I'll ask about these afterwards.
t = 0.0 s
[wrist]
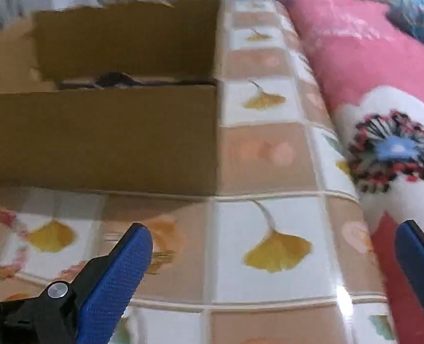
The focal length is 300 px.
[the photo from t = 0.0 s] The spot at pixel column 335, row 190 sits 0.253 m from the camera.
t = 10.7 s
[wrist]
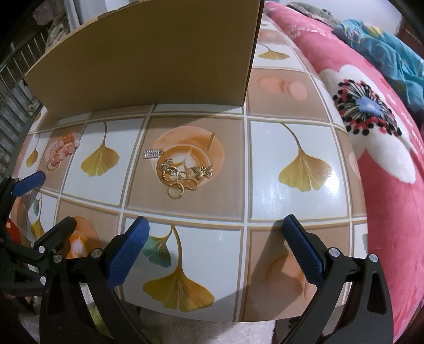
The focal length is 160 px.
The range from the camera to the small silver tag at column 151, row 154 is 0.132 m.
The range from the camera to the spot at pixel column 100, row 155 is 0.133 m.
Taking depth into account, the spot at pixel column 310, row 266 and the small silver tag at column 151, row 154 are 0.140 m apart.
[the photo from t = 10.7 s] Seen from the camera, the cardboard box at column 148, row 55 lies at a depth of 0.096 m.
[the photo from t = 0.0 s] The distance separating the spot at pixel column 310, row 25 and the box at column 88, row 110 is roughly 0.488 m.
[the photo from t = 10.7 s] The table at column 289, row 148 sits 0.131 m from the camera.
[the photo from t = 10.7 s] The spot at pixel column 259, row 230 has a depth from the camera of 0.109 m.
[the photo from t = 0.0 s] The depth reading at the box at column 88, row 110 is 0.215 m.
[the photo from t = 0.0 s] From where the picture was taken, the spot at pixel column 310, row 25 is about 0.526 m away.
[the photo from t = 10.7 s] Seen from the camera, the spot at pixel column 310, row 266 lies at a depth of 0.064 m.
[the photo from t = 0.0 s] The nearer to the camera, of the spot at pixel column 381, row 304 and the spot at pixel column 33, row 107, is the spot at pixel column 381, row 304.
